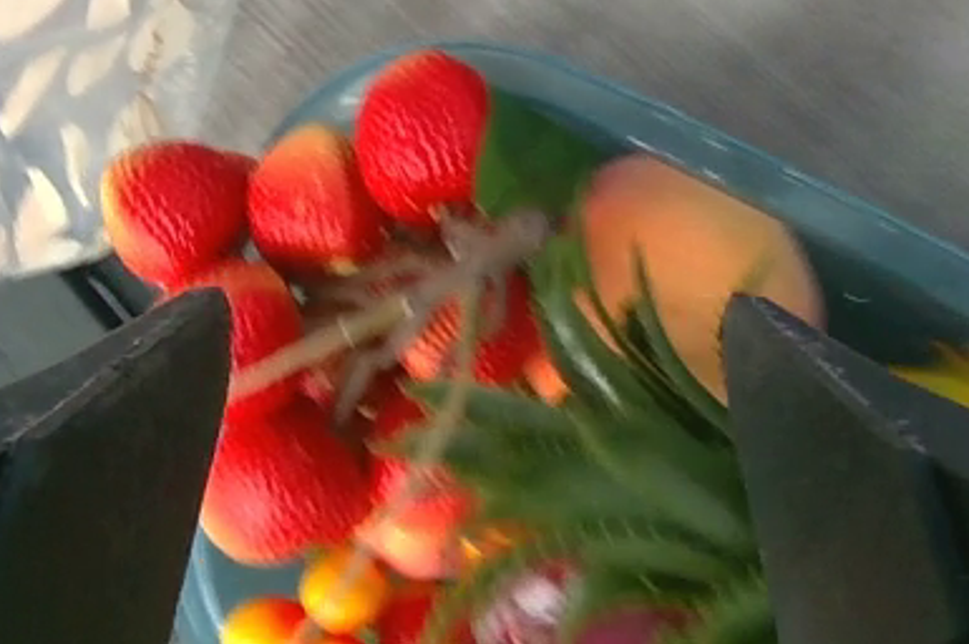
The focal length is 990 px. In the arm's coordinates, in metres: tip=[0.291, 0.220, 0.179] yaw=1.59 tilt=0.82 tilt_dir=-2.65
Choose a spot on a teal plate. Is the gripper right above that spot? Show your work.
Teal plate: pixel (902, 290)
Where the gripper would land: (634, 222)
Gap right in the image ≈ 0.057 m
Gap up in the image ≈ -0.011 m
Image right, in the arm's axes = (cos(yaw), sin(yaw)) = (cos(1.59), sin(1.59)) = (-0.019, 1.000)
Image up, in the arm's axes = (-sin(yaw), cos(yaw)) = (-1.000, -0.019)
Move = gap right × image right + gap up × image up = 0.057 × (-0.019, 1.000) + (-0.011) × (-1.000, -0.019) = (0.010, 0.057) m
Goal = tip + move = (0.291, 0.220) + (0.010, 0.057) = (0.301, 0.277) m
Length of the move = √(0.010² + 0.057²) = 0.058 m
Lined up (within 0.02 m)? 0.058 ≥ 0.02, so no
